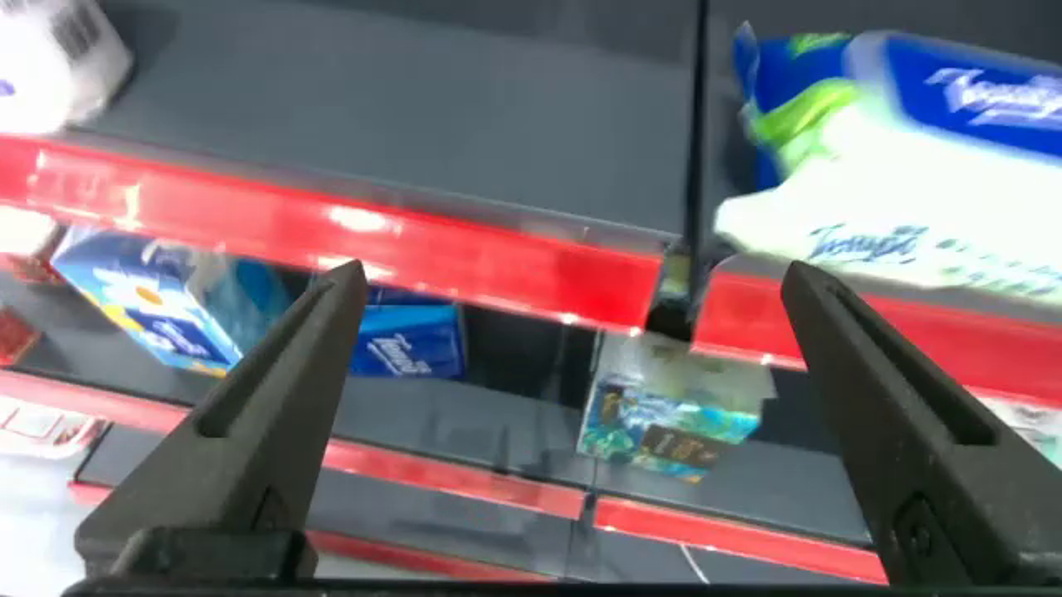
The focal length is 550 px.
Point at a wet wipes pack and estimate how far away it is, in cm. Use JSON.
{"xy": [905, 123], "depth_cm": 20.1}
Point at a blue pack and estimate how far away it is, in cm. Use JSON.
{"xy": [196, 300], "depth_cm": 51.6}
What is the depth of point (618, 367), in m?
0.458
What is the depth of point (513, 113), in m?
0.293
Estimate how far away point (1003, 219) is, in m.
0.201
